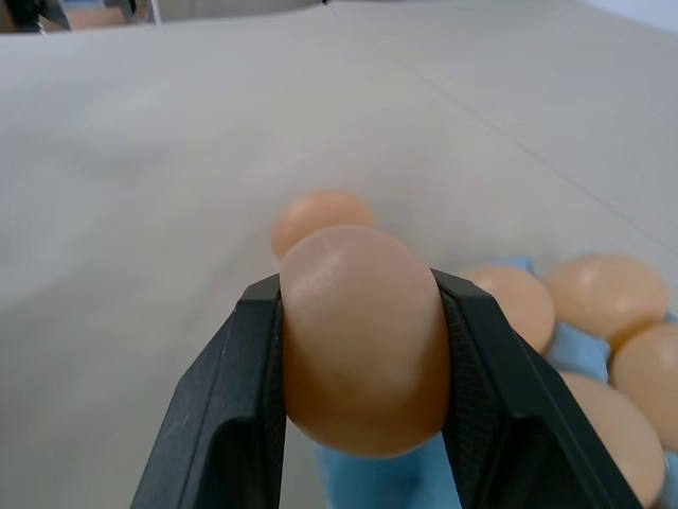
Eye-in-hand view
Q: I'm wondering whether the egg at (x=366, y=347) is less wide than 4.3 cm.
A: yep
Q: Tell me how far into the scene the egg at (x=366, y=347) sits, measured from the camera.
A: around 7.1 cm
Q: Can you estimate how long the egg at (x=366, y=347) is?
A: around 4.3 cm
